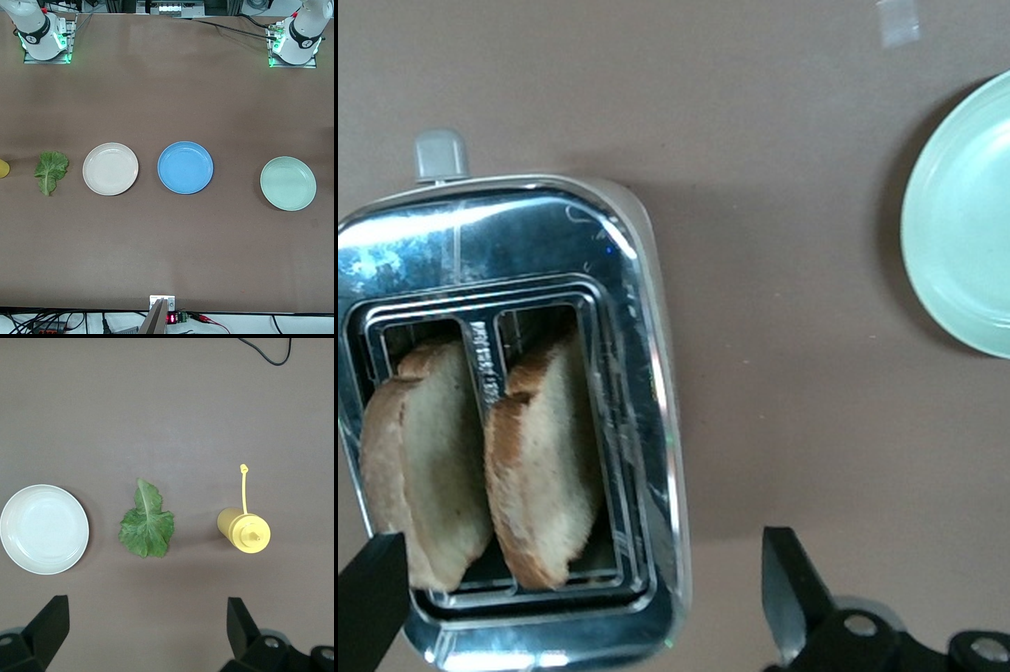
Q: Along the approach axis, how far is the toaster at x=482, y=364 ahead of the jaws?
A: 10.0 centimetres
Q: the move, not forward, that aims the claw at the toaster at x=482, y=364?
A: Left: 5.2 centimetres / up: 3.3 centimetres
